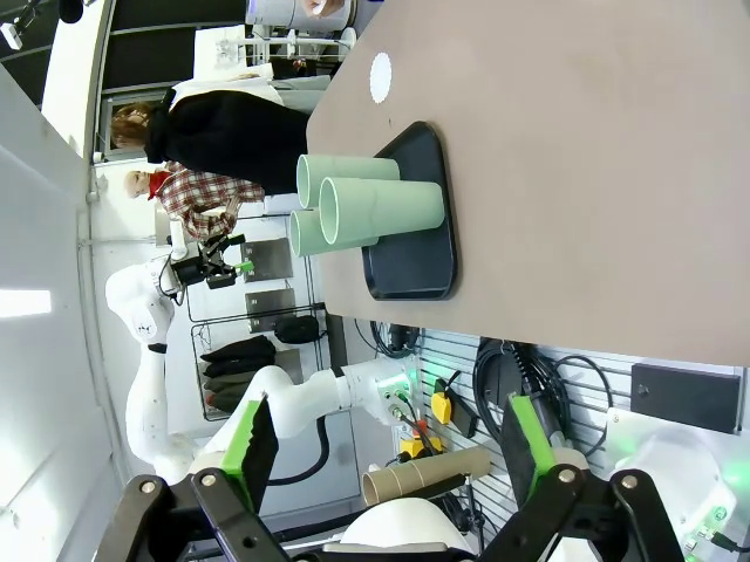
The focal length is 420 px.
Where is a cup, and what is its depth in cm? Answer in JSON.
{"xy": [360, 210], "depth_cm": 51.3}
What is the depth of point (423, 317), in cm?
67.3
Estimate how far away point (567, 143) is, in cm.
35.4
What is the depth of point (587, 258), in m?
0.357
